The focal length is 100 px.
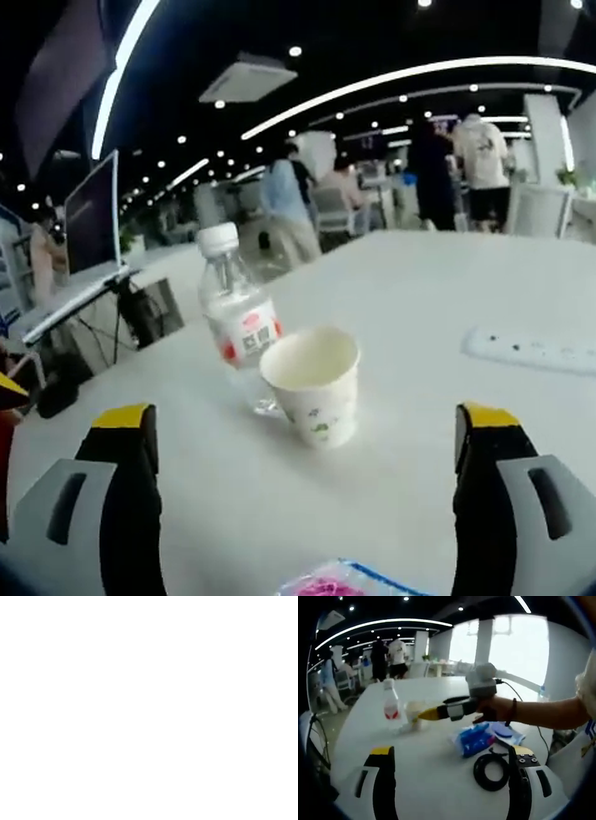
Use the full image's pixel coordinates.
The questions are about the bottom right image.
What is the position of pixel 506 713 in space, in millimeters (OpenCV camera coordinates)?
(119, 17, 192)

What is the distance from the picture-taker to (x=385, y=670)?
190.1 centimetres

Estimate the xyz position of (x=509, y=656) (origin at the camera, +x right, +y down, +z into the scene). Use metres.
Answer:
(1.503, -1.244, 1.991)

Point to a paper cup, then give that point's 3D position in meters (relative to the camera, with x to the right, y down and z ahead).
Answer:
[413, 714], at (-0.111, 0.026, 0.284)

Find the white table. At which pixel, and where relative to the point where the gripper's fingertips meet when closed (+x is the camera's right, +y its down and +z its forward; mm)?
(438, 786), offset (-25, 124, 34)

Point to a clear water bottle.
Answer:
(391, 705)

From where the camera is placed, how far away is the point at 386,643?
1964mm

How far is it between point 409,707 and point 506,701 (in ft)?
0.945

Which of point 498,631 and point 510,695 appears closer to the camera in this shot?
point 510,695

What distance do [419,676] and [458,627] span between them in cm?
352.8

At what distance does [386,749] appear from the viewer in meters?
0.081

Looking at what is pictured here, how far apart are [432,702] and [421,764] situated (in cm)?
34.2

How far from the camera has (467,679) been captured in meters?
0.222

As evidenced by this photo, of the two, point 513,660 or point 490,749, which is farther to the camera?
point 513,660

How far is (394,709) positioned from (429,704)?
250 mm

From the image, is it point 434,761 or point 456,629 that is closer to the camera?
point 434,761

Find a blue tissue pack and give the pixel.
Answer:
(474,739)

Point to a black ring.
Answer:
(490, 771)

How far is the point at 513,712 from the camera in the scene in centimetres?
18.2

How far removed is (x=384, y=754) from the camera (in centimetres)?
7.3

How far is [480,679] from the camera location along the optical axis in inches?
7.86

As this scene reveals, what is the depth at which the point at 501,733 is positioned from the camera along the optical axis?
32.0 centimetres
